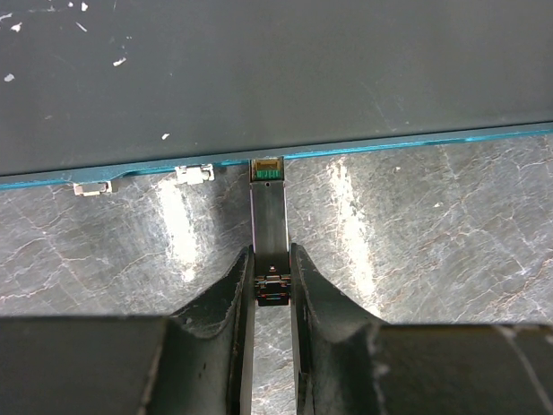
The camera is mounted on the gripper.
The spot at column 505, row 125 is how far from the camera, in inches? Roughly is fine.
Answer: Approximately 4 inches.
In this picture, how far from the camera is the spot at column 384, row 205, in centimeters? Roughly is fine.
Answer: It's 16 centimeters away.
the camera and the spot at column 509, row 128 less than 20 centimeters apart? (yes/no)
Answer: yes
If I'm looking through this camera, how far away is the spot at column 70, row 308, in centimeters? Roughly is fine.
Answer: Somewhere near 15 centimeters.
